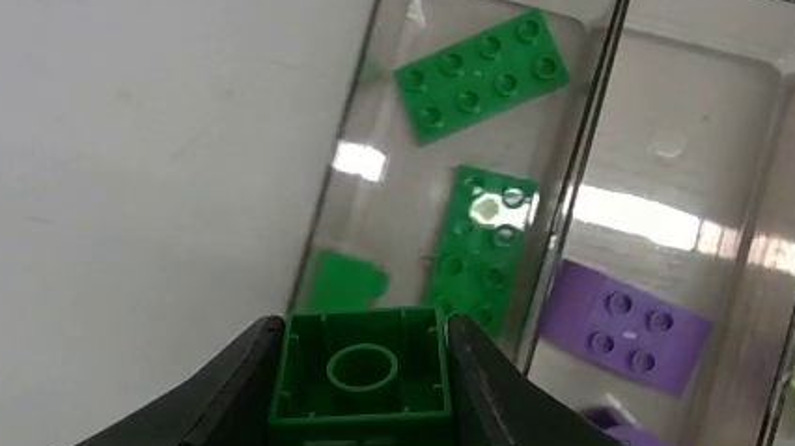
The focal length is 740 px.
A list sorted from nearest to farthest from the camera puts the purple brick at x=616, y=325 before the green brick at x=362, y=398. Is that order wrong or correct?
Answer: wrong
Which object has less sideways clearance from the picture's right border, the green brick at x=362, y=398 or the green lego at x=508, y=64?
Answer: the green lego
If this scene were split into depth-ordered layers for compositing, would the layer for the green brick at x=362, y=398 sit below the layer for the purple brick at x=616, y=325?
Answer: no
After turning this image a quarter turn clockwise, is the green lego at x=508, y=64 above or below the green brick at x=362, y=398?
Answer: below
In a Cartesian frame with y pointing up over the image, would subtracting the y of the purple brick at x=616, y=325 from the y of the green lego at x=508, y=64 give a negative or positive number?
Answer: positive
